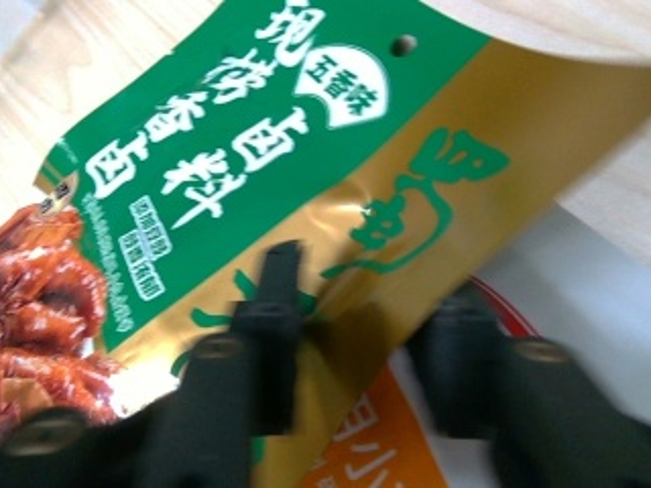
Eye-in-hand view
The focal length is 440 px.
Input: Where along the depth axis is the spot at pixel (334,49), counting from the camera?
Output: Around 133 millimeters.
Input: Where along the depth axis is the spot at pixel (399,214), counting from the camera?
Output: Around 89 millimeters.
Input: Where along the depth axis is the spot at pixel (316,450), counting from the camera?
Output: Around 83 millimeters.
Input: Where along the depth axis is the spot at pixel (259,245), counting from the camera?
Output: Around 97 millimeters.
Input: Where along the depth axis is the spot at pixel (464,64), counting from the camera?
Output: Around 93 millimeters.
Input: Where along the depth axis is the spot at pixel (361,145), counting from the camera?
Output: Around 99 millimeters.
